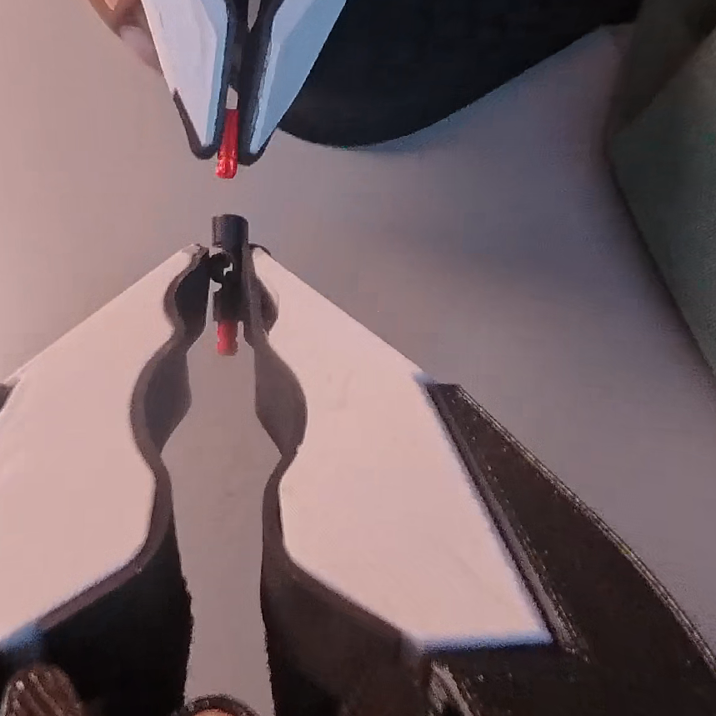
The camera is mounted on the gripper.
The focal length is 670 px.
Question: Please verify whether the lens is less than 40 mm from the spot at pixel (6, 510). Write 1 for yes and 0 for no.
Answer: 0

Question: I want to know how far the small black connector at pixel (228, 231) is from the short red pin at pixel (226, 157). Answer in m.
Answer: I'd say 0.016 m.

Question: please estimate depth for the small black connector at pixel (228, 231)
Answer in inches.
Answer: Estimated at 5.7 in.

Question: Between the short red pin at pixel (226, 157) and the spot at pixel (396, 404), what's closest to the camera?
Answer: The spot at pixel (396, 404).

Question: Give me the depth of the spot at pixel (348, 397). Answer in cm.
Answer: The camera is 9.6 cm from the spot at pixel (348, 397).

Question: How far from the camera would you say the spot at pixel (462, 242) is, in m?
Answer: I'd estimate 0.229 m.

